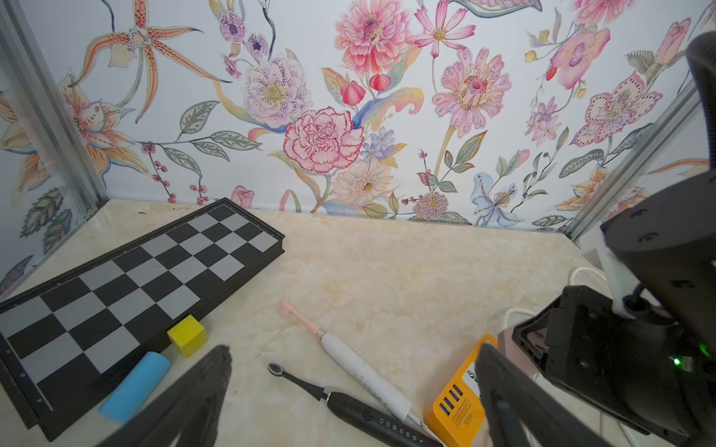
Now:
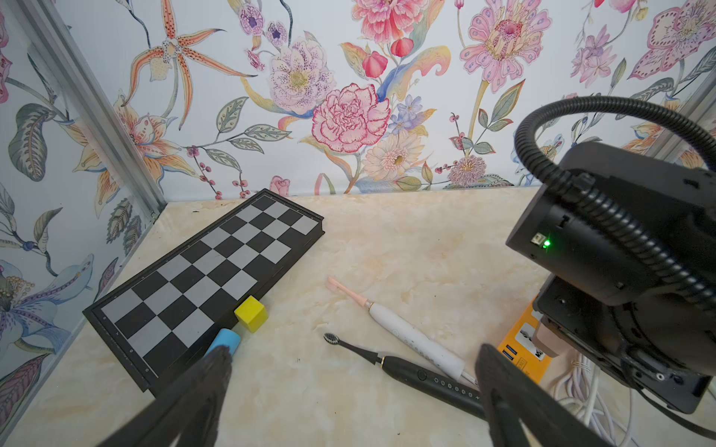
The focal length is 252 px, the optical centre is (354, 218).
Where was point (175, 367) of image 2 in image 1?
[79, 397]
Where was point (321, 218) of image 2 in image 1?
[282, 236]
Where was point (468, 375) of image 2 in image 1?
[414, 416]
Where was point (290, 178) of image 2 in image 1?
[254, 190]
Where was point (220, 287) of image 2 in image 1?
[155, 303]
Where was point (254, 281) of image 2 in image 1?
[197, 298]
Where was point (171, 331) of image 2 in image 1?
[83, 352]
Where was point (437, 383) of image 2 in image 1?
[383, 424]
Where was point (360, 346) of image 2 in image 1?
[306, 380]
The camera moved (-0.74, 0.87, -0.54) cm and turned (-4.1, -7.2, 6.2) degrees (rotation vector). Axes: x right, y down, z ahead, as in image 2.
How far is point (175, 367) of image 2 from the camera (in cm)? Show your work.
In image 1: (79, 397)
Lens distortion: small, but non-square pixels can throw off triangulation
Depth ≈ 29.2 cm
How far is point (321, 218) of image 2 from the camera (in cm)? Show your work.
In image 1: (282, 236)
Lens distortion: small
Corrected for the turn = (282, 236) rotated by (4.1, 7.2, -6.2) degrees = (317, 223)
Disparity in y = 223 - 218 = 5 px, too small to triangulate
Depth ≈ 46.3 cm
